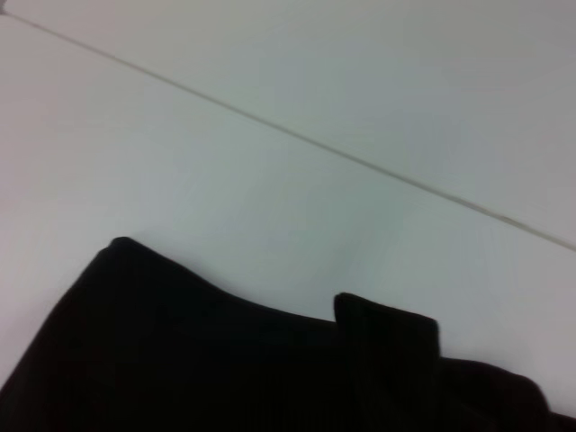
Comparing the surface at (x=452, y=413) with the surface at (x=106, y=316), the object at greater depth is the surface at (x=106, y=316).
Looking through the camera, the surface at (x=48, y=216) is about 368 millimeters away.
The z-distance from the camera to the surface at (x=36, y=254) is 346 millimeters.
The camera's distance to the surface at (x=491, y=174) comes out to 356 millimeters.
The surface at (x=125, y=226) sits 355 millimeters from the camera.
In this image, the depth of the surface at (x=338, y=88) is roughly 437 millimeters.
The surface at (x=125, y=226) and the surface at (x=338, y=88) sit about 199 millimeters from each other.
